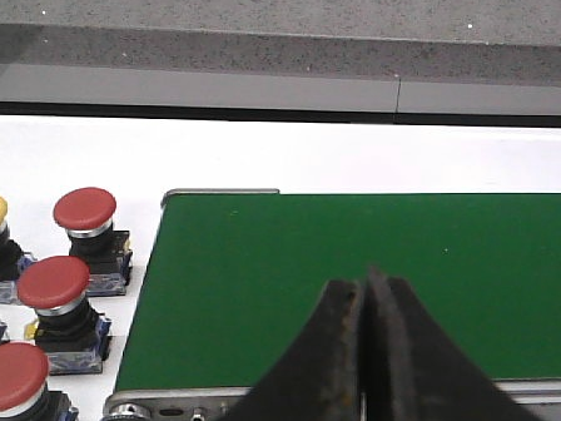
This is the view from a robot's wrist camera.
Can the hand, opened 2 cm, get around the large red button at <87, 208>? Reply YES or NO.
NO

So how far away from us is the large red button at <87, 208> in this picture, in cm? Tell me briefly.
The large red button at <87, 208> appears at a camera distance of 40.0 cm.

